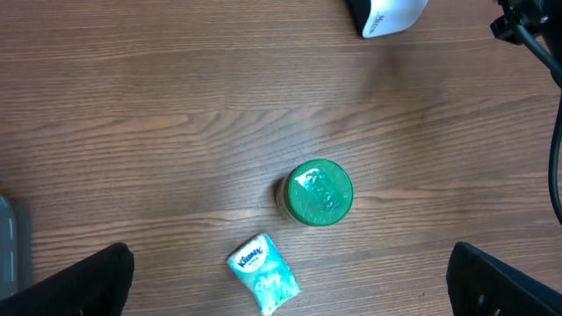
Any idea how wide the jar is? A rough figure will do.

68 mm

